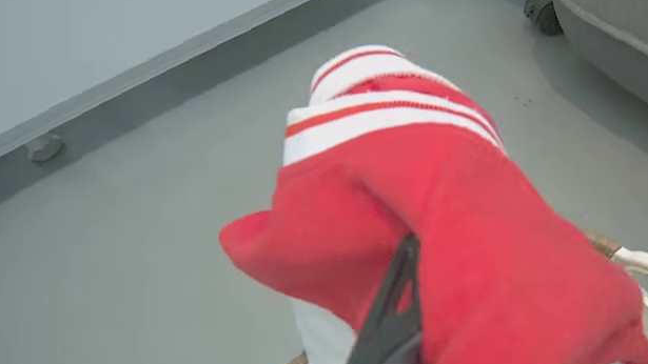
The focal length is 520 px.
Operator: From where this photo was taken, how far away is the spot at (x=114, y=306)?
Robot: 0.507 m.
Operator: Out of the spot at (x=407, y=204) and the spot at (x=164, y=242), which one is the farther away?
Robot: The spot at (x=164, y=242).
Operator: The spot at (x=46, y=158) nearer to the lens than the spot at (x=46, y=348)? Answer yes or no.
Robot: No.
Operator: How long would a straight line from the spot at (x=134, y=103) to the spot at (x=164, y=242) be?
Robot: 0.228 m.
